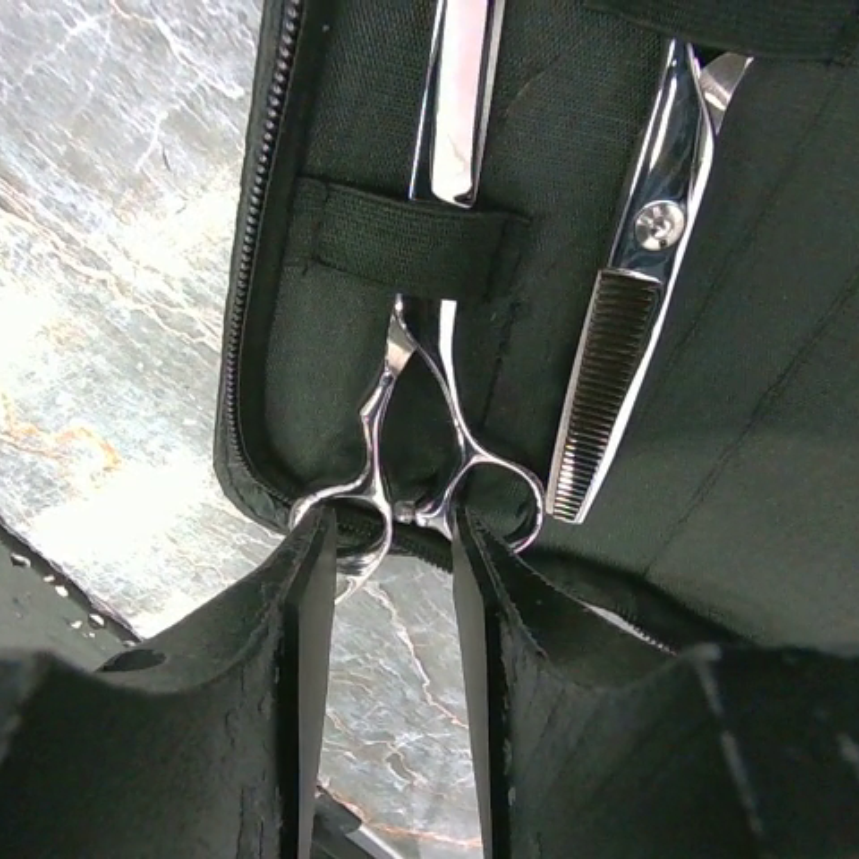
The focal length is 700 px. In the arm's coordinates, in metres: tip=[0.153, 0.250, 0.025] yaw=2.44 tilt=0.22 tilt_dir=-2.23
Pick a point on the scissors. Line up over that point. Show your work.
Scissors: pixel (466, 34)
Spot straight below the gripper: (396, 502)
Error right in the picture ≈ 0.011 m
Error up in the picture ≈ 0.091 m
Picture right, in the arm's axes = (cos(yaw), sin(yaw)) = (cos(2.44), sin(2.44)) = (-0.764, 0.645)
Picture up, in the arm's axes = (-sin(yaw), cos(yaw)) = (-0.645, -0.764)
Move = error right × picture right + error up × picture up = 0.011 × (-0.764, 0.645) + 0.091 × (-0.645, -0.764) = (-0.067, -0.062) m
Target = tip + move = (0.153, 0.250) + (-0.067, -0.062) = (0.086, 0.188) m
Length of the move = √((-0.067)² + (-0.062)²) = 0.091 m
Lined up to begin with (within 0.02 m)? 0.091 ≥ 0.02, so no
